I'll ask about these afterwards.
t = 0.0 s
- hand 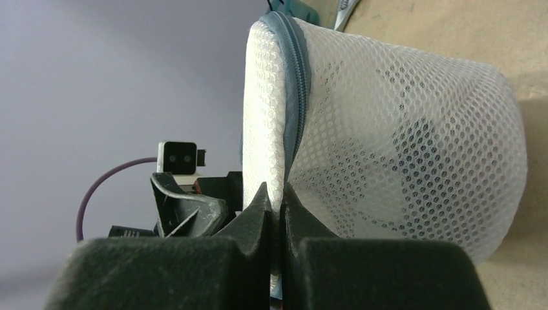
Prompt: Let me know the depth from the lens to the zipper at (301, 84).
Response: About 4.7 in from the camera.

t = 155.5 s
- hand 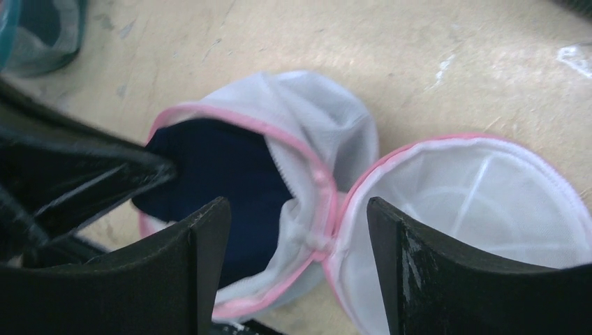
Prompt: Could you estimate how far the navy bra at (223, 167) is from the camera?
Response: Approximately 8.2 in.

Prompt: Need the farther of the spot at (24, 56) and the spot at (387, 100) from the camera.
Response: That's the spot at (24, 56).

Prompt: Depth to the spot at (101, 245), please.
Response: Around 13.8 in.

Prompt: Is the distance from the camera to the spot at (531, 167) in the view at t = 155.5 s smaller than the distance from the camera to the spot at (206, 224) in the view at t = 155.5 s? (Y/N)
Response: N

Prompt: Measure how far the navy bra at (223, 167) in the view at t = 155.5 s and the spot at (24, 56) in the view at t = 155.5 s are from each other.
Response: Best guess: 12.2 in.

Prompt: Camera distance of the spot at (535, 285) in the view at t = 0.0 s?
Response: It's roughly 6.8 in from the lens.

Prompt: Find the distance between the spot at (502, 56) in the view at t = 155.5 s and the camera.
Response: The camera is 7.9 in from the spot at (502, 56) in the view at t = 155.5 s.

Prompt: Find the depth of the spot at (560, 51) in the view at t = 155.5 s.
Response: It's about 7.4 in away.

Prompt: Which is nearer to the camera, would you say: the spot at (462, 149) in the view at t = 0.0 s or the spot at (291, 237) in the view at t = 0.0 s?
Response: Going with the spot at (291, 237) in the view at t = 0.0 s.

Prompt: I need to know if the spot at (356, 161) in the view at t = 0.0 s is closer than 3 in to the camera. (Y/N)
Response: N

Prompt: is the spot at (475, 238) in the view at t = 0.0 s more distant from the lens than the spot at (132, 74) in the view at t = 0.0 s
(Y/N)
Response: N

